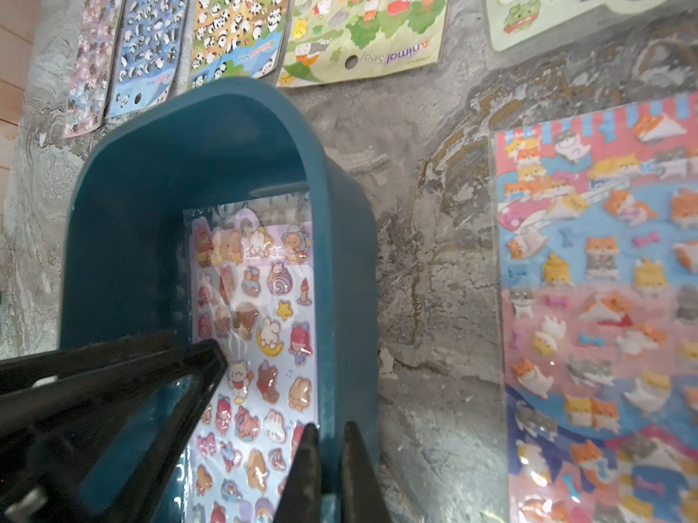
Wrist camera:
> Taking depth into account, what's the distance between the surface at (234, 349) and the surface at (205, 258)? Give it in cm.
5.4 cm
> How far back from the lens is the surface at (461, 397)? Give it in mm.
137 mm
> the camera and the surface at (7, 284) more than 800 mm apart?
nope
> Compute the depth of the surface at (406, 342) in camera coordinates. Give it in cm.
15.0 cm
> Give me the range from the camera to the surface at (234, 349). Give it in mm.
170 mm
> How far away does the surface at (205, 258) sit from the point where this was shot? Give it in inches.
7.3 in
